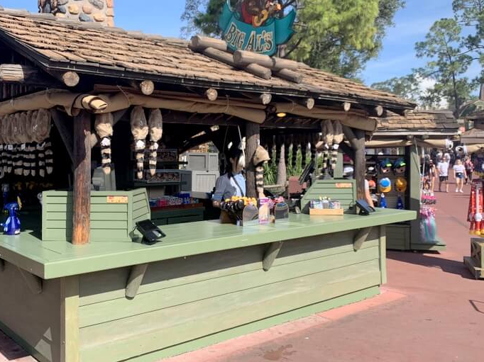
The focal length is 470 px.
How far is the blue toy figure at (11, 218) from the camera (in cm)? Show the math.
Edges: (9, 202), (12, 234)
Actual size ≈ 35.9 cm
Size in the image = √((12 - 9)² + (234 - 202)²) = 32 px
Depth = focal length · actual size / size in the image = 470 · 35.9 / 32 = 527.3 cm
